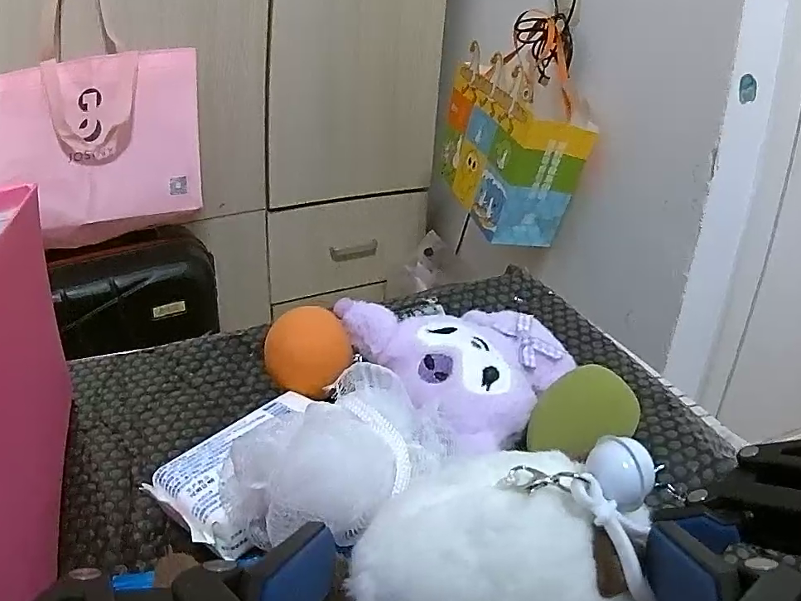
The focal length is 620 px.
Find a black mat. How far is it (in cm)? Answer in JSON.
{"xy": [147, 408], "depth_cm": 27.1}
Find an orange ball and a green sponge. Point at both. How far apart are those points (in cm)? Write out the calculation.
Orange ball: at (309, 351), depth ≈ 25.1 cm
Green sponge: at (584, 400), depth ≈ 24.2 cm
Difference across the image ≈ 11.4 cm
Depth difference = 25.1 − 24.2 = 0.9 cm
Total distance = √(difference across the image² + depth difference²) = √(11.4² + 0.9²) = 11.4 cm
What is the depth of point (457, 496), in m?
0.150
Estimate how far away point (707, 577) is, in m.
0.110
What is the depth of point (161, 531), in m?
0.207
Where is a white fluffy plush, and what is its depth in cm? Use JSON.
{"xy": [494, 585], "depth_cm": 13.8}
